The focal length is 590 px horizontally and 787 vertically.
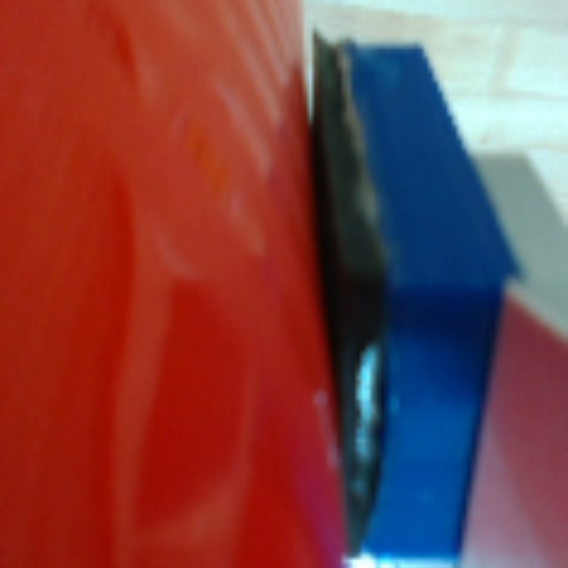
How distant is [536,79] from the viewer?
0.479m

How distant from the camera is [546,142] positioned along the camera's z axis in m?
0.505

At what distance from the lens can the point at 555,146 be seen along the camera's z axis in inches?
19.98

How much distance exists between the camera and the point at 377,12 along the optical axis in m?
0.448

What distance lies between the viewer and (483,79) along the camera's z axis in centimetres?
47.7

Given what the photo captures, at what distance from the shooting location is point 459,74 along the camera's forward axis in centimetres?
47.5

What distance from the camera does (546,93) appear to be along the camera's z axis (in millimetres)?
485

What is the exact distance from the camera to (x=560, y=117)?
496 millimetres

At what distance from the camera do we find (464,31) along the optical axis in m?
0.458
